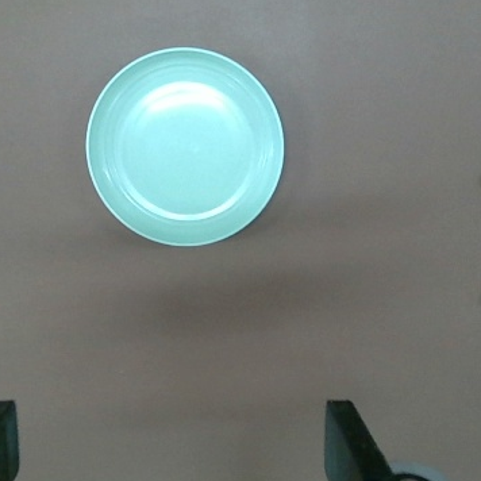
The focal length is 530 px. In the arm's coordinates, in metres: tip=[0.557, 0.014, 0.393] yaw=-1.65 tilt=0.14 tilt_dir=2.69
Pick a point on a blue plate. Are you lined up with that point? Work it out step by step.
Blue plate: at (184, 130)
Where the gripper would land: (215, 191)
Offset right in the image ≈ -0.030 m
Offset up in the image ≈ 0.063 m
Image right, in the arm's axes = (cos(yaw), sin(yaw)) = (cos(-1.65), sin(-1.65)) = (-0.079, -0.997)
Image up, in the arm's axes = (-sin(yaw), cos(yaw)) = (0.997, -0.079)
Move = offset right · image right + offset up · image up = -0.030 · (-0.079, -0.997) + 0.063 · (0.997, -0.079) = (0.065, 0.025) m
Goal = tip + move = (0.557, 0.014) + (0.065, 0.025) = (0.622, 0.039) m
Length of the move = √(0.065² + 0.025²) = 0.070 m
Lined up (within 0.02 m)? 0.070 ≥ 0.02, so no
